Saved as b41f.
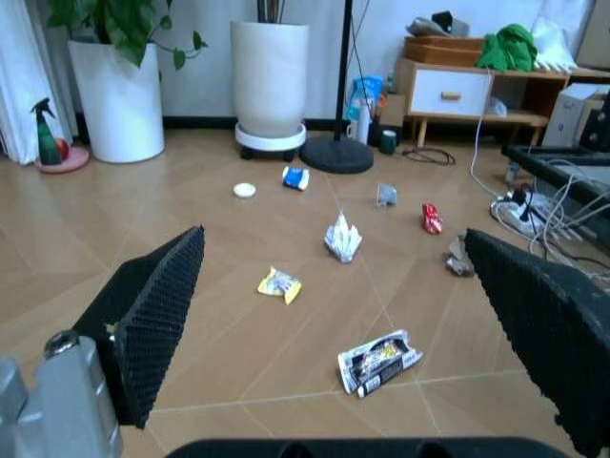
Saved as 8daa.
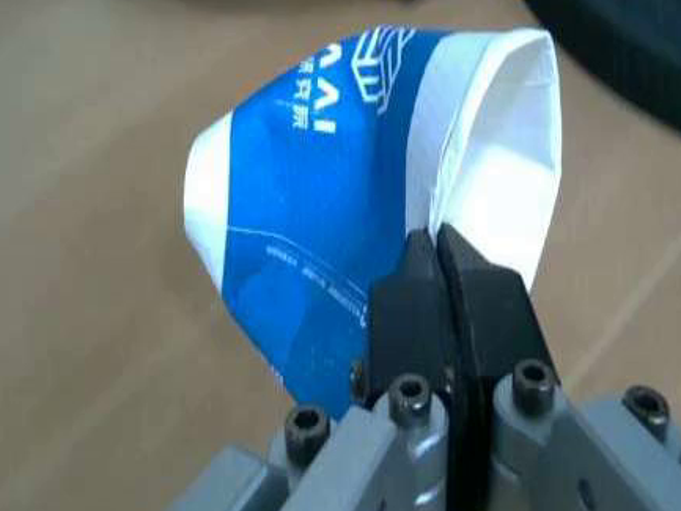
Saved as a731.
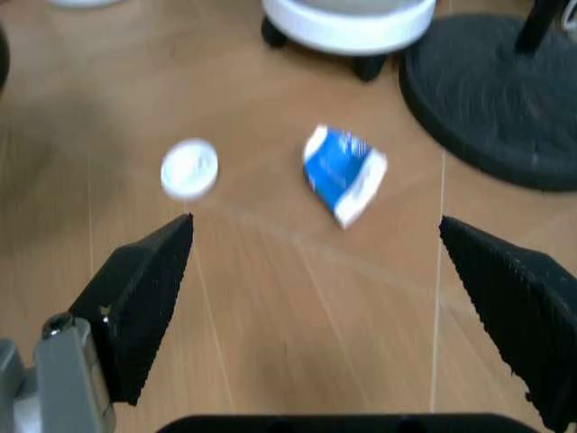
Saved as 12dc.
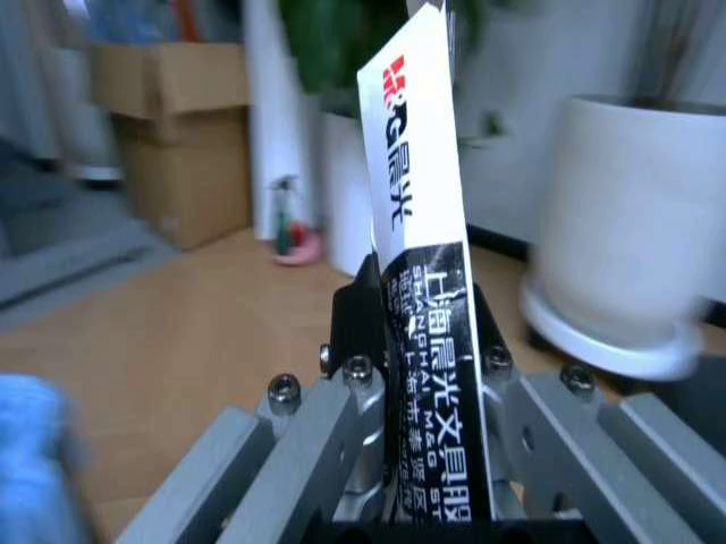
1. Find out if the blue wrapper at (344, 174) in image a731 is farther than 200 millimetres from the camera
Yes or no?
Yes.
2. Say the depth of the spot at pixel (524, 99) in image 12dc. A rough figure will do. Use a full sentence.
The image puts the spot at pixel (524, 99) in image 12dc at a depth of 1309 millimetres.
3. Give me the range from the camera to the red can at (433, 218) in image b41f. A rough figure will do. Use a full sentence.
Relative to the camera, the red can at (433, 218) in image b41f sits at a depth of 1191 millimetres.
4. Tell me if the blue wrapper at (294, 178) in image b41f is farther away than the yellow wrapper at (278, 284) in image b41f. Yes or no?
Yes.
